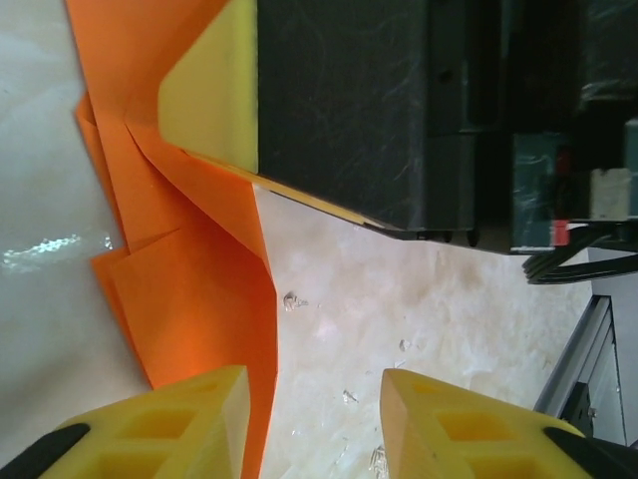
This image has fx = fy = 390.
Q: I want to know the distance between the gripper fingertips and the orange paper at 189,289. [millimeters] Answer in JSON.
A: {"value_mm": 53}
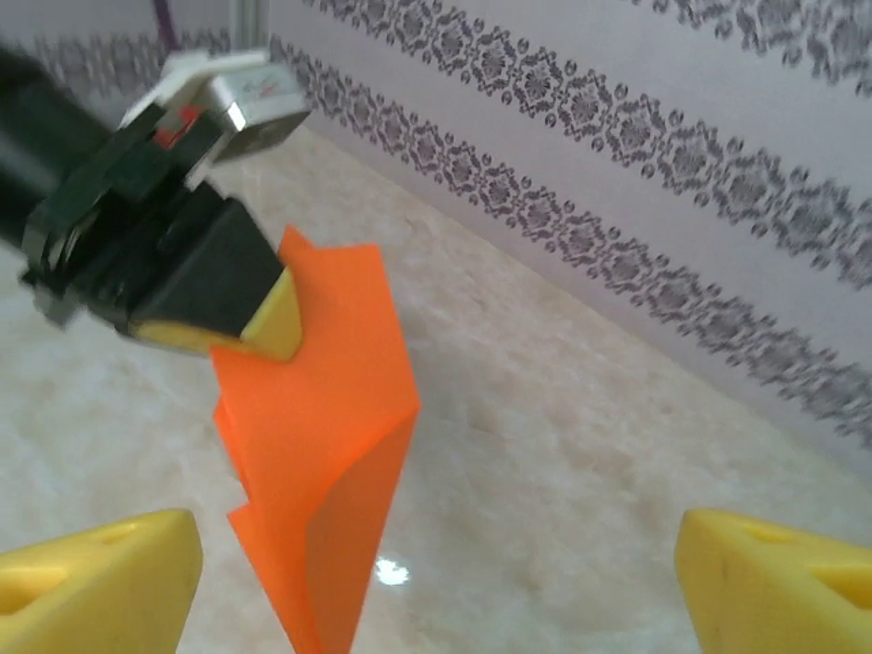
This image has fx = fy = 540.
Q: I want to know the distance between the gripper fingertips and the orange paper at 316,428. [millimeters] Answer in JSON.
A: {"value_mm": 141}
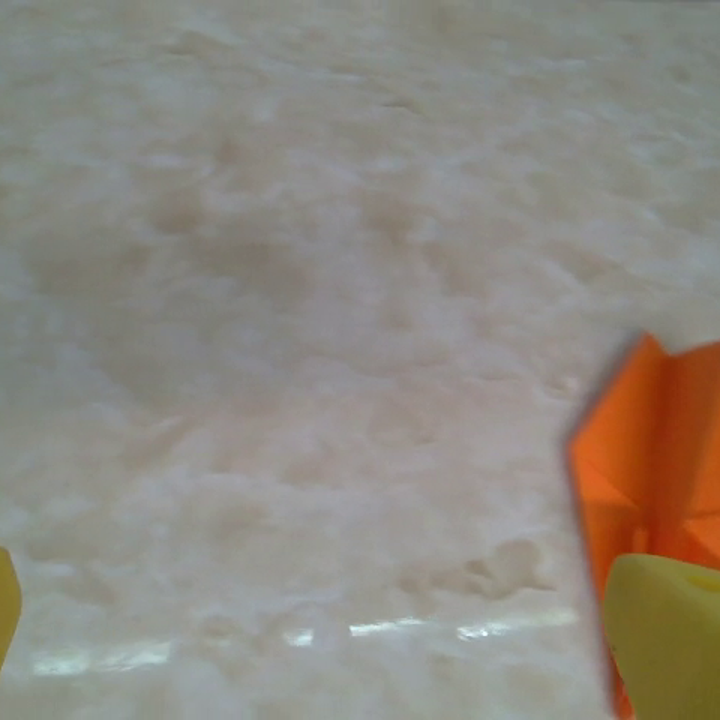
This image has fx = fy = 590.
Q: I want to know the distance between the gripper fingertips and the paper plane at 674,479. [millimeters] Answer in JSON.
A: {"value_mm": 286}
